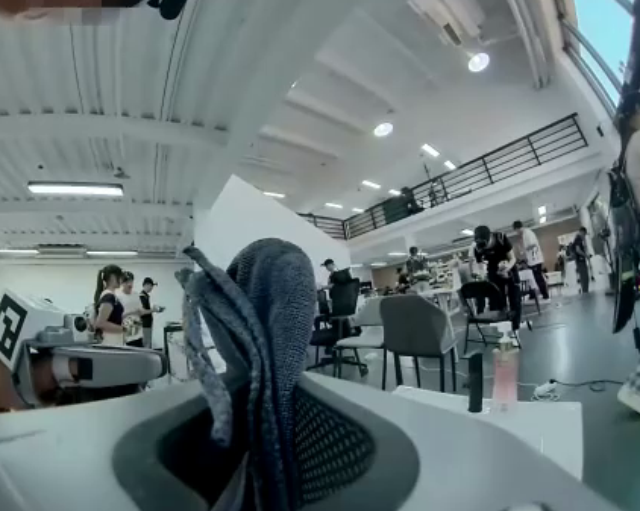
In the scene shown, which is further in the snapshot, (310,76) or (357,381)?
(310,76)

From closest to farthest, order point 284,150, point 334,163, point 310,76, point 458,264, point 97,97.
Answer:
1. point 97,97
2. point 458,264
3. point 310,76
4. point 284,150
5. point 334,163

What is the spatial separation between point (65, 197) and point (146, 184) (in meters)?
1.48

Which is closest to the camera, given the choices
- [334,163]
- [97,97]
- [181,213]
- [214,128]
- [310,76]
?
[97,97]

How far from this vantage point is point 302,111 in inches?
239.80

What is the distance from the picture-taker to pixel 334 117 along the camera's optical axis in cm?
657.7

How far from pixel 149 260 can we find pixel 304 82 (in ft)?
19.73

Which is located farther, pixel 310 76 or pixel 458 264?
pixel 310 76

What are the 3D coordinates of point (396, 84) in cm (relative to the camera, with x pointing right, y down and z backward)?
(226.3, -462.5, -548.3)

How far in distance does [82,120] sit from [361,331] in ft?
11.25

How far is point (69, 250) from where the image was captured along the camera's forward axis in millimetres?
3393

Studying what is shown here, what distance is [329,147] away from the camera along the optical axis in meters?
7.90

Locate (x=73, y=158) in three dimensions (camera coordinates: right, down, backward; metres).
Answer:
(-2.749, -1.182, -1.583)

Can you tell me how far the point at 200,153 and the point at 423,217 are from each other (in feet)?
19.79

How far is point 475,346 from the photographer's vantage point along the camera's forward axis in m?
2.42

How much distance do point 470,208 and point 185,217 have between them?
259.91 inches

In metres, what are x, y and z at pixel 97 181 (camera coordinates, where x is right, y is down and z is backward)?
(-2.927, -1.058, -2.119)

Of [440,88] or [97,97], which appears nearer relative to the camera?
[97,97]

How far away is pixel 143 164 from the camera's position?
7.169ft

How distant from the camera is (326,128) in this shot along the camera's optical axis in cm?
697.3

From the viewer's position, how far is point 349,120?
6.77m

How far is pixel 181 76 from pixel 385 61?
5.46 m

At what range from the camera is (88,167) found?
1825mm
